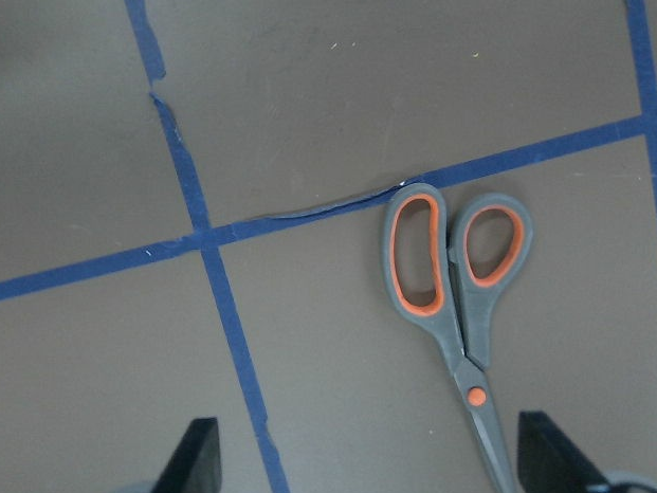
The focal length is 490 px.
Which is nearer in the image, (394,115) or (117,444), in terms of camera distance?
(394,115)

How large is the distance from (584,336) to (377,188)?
14.1 cm

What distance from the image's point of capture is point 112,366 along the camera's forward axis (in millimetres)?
269

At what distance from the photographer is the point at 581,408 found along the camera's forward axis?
10.91 inches

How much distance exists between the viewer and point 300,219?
0.845ft

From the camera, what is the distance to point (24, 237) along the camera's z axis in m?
0.257

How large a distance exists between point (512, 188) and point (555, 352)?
0.312 ft

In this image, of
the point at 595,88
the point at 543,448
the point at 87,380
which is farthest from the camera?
the point at 87,380

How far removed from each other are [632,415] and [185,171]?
282 millimetres

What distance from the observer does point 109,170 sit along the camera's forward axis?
0.826 feet

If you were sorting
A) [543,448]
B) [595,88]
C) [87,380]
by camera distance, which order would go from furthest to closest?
[87,380] > [595,88] > [543,448]

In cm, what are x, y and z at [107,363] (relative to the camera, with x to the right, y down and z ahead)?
(-12.1, 6.4, 26.9)

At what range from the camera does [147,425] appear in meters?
0.275

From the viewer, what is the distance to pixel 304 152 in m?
0.252

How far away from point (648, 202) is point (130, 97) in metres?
0.273

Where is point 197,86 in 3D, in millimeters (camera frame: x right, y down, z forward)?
(-66, -80, 246)

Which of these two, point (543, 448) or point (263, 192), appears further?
point (263, 192)

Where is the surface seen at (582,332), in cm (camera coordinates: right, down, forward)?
(14.0, 4.7, 27.0)

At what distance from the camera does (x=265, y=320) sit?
26.6cm

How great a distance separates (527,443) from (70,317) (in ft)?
0.764

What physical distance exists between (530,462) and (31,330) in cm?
25.3

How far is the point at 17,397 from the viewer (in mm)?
271

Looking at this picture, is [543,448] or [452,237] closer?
[543,448]
